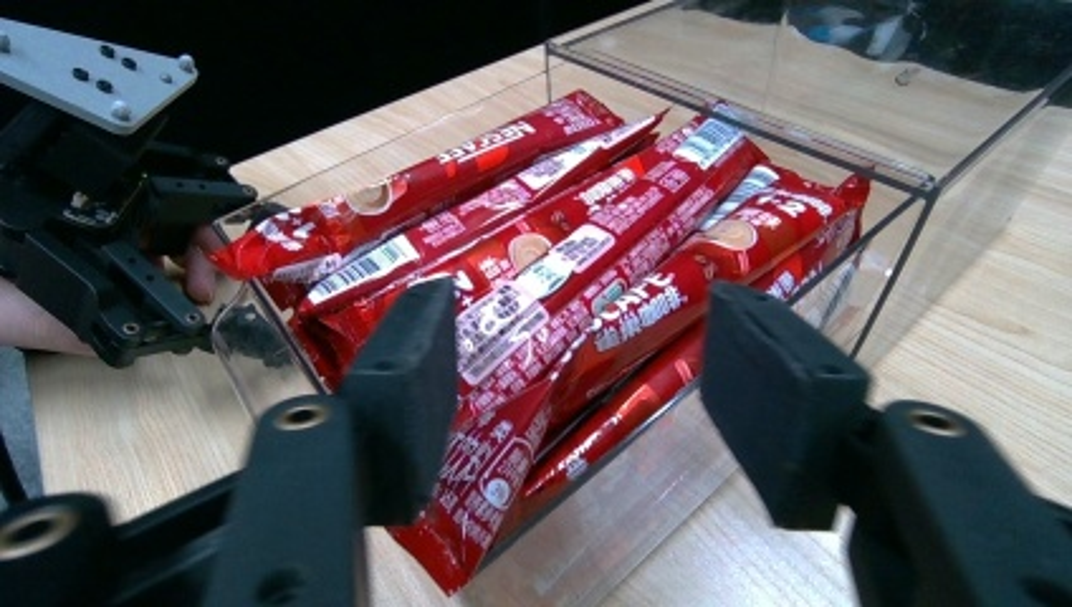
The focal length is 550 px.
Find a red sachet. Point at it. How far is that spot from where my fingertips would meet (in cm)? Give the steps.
Where the fingertips would meet: at (578, 335), depth: about 11.2 cm
Red sachet: at (314, 233), depth: about 16.3 cm
Ahead = object depth - fingertip depth = 16.3 - 11.2 = 5.1 cm
Right of the fingertips: about -7.4 cm
Down from the fingertips: about -2.7 cm
Straight-line distance = sqrt(ahead^2 + right^2 + down^2) = sqrt(5.1^2 + (-7.4)^2 + (-2.7)^2) = 9.4 cm
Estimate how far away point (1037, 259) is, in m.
0.272
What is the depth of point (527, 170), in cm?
18.6
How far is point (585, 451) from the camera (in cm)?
11.1
